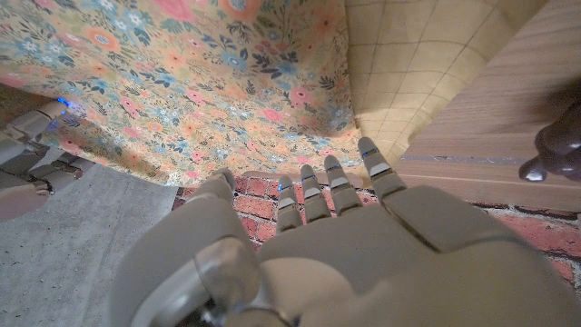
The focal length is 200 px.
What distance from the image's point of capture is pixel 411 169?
359 millimetres

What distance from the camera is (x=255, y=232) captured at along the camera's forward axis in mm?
722

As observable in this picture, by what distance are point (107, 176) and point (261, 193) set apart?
2.099 ft

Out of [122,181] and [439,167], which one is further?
[122,181]

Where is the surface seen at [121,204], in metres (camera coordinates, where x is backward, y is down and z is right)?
(-0.864, 0.142, -0.705)

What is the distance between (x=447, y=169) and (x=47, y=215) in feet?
3.73

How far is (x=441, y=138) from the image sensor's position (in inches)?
9.49

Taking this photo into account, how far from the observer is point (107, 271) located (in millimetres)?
835

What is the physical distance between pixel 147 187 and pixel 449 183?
1120 millimetres

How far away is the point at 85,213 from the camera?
0.77 meters

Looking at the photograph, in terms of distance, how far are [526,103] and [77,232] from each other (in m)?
1.16

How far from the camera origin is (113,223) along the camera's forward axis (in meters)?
0.84

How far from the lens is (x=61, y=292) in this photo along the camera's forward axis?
2.378 feet

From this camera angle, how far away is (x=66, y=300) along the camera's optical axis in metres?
0.74

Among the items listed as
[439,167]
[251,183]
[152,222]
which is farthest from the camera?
[152,222]

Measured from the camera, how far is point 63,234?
721mm

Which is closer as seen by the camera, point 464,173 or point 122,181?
point 464,173

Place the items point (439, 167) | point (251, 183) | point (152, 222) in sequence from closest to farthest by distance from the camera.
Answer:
point (439, 167) < point (251, 183) < point (152, 222)

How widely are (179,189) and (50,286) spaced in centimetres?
49.7

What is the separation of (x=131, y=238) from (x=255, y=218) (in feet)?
2.02

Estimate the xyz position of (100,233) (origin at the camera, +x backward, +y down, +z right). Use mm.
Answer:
(-810, 240, -744)

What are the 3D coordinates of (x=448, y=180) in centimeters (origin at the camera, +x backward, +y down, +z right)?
(-37.5, 2.0, 30.0)
